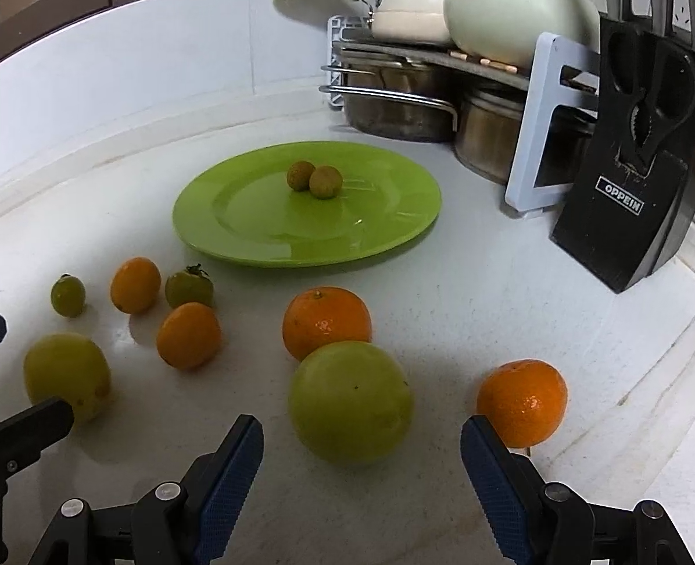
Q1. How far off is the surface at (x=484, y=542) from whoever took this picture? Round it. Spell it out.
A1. Eleven centimetres.

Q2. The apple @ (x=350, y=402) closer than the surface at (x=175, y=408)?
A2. Yes.

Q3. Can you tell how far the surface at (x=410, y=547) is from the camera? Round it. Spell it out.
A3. Eleven centimetres.

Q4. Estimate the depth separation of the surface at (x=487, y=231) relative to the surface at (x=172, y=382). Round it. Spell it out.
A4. Eleven centimetres.

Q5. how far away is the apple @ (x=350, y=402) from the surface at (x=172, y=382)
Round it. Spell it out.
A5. Eleven centimetres.

